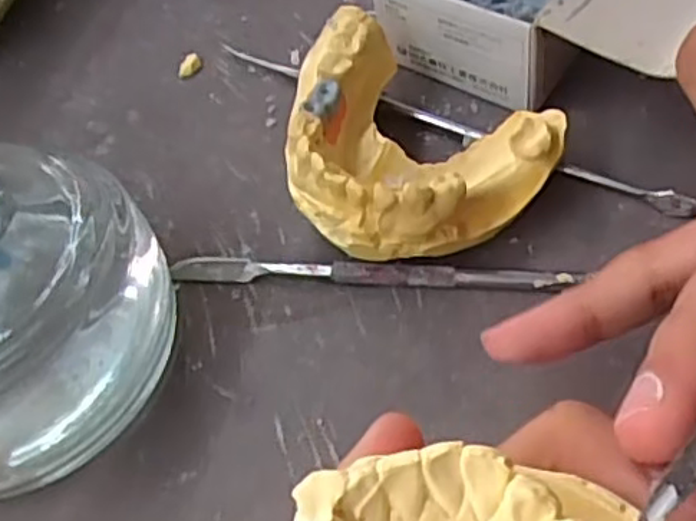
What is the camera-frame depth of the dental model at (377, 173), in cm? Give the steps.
Opposite edges: (301, 65), (542, 189)
Actual size across the line of sight ~ 7.0 cm
Apparent size = sqrt((542 - 301)**2 + (189 - 65)**2) = 271 px
Focal length ~ 810 px
Distance = focal length * actual size / apparent size = 810 * 7.0 / 271 = 20.9 cm
